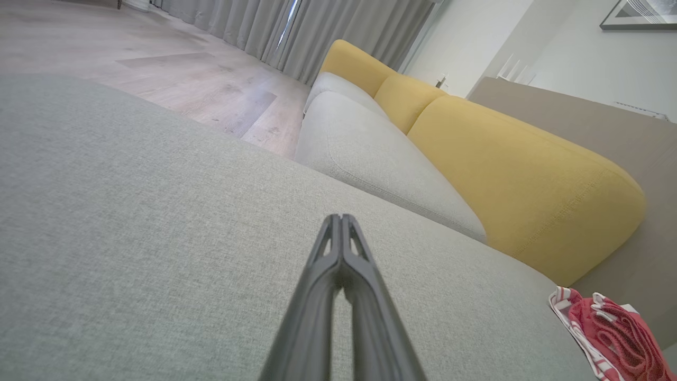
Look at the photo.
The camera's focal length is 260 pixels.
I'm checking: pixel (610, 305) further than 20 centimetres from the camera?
yes
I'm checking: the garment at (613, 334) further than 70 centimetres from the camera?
no
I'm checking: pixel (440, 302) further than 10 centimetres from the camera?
yes
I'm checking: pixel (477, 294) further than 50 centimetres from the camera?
no
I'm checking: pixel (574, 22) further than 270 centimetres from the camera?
no
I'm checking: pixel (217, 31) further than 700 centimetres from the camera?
no
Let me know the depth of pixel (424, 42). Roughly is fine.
290 centimetres
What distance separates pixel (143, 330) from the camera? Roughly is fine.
13 centimetres
